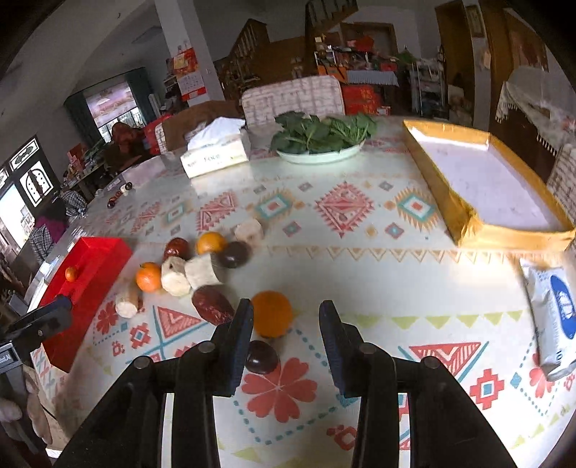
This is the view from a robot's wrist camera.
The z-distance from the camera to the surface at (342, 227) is 23.3 cm.
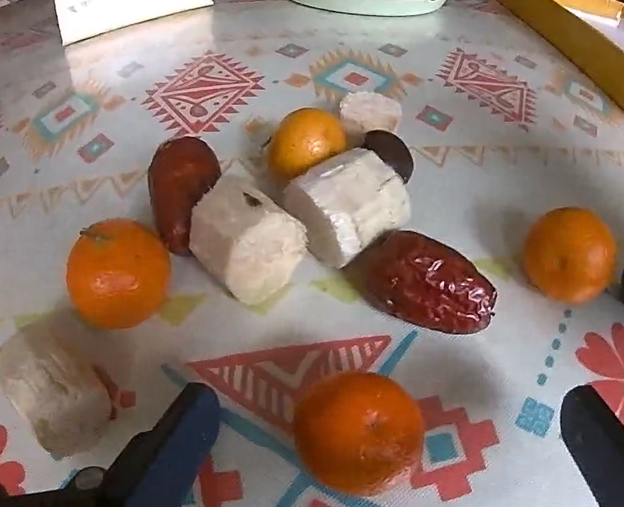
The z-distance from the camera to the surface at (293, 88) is 23.1 cm.
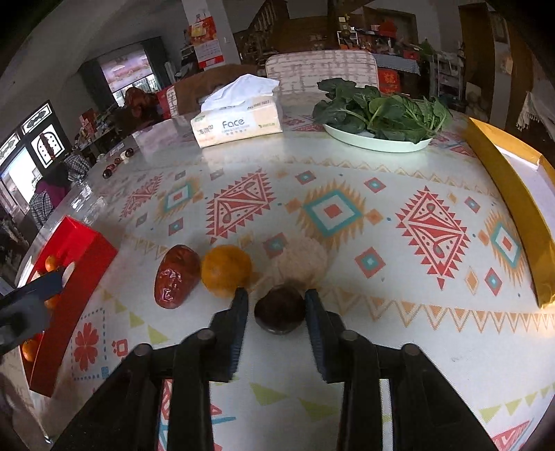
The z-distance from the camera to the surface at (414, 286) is 11.7 cm.
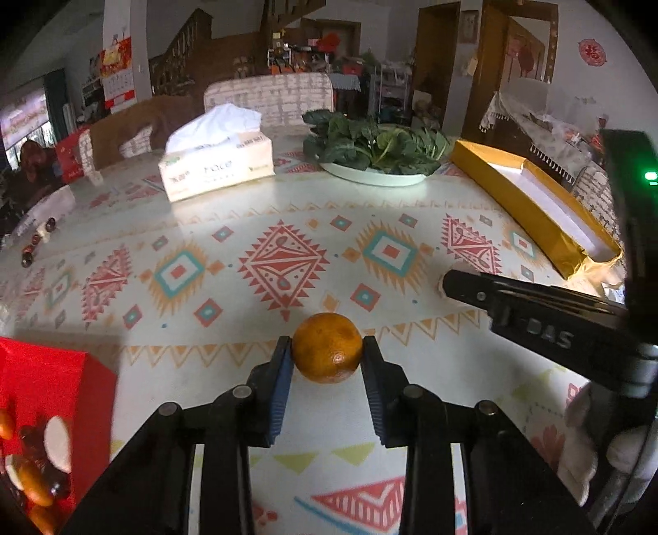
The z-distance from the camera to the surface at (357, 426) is 11.9 cm.
